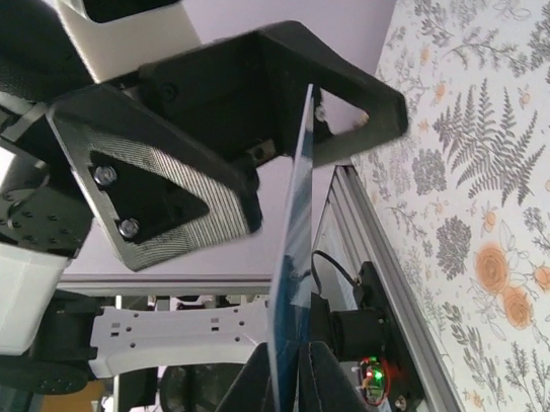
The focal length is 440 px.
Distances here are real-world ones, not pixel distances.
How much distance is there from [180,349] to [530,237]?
0.350m

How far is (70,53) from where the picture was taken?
0.215 m

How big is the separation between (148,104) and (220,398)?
2.370m

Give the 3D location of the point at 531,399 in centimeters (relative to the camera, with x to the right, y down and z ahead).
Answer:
(18.9, 14.3, 31.1)

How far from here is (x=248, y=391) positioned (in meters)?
0.068

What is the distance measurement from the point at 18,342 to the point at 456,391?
0.406 meters

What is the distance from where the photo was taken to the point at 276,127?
0.208 metres

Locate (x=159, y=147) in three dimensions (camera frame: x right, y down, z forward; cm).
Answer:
(-3.3, -1.7, 12.4)

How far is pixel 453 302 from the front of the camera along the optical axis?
412 millimetres

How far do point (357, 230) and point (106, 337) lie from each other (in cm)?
37.2

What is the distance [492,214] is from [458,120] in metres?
0.104

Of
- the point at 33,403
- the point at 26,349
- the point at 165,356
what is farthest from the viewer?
the point at 33,403

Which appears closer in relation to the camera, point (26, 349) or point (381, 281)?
point (26, 349)

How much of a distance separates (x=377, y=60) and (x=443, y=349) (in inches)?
16.34

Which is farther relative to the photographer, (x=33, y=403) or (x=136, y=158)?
(x=33, y=403)

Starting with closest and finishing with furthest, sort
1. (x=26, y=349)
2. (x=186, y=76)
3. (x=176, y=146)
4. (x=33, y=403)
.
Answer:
(x=176, y=146)
(x=186, y=76)
(x=26, y=349)
(x=33, y=403)

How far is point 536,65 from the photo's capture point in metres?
0.316

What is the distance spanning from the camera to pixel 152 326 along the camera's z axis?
1.540ft

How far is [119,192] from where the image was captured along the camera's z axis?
0.498 feet

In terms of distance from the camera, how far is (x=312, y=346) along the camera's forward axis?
8.6 centimetres

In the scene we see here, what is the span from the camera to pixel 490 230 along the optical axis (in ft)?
1.190

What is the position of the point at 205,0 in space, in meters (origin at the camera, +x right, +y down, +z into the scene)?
(-0.089, -0.262, 0.557)

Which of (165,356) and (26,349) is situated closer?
(26,349)
